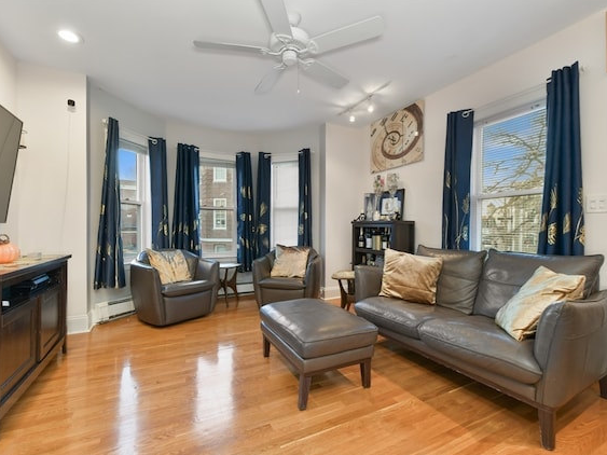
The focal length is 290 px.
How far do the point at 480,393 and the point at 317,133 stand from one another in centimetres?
379

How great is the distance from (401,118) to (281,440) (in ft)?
12.1

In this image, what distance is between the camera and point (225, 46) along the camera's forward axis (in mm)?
2128

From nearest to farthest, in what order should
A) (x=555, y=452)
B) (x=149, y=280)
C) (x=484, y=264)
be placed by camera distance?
(x=555, y=452)
(x=484, y=264)
(x=149, y=280)

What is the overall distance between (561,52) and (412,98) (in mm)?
1438

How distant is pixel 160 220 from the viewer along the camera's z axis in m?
4.01

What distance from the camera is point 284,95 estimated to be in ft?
11.1

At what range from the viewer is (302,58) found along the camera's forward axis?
2.32m

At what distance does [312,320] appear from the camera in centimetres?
199

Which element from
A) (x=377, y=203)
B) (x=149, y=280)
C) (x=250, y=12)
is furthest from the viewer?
(x=377, y=203)

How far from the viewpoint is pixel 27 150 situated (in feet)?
9.26

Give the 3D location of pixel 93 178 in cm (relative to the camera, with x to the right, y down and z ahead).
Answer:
(-233, -54, 329)

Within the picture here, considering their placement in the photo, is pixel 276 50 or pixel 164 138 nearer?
pixel 276 50

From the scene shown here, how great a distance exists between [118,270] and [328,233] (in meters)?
2.72

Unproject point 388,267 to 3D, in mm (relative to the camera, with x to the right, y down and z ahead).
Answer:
(797, 378, 2741)

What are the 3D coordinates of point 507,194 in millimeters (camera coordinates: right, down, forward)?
(1936, -312, 2774)

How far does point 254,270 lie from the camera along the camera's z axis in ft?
12.7

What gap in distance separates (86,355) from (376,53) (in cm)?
360

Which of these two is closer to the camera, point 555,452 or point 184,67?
point 555,452

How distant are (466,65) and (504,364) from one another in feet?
8.67

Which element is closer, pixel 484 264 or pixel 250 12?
pixel 250 12

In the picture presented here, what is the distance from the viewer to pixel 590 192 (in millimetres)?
2153

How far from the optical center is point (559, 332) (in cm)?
143
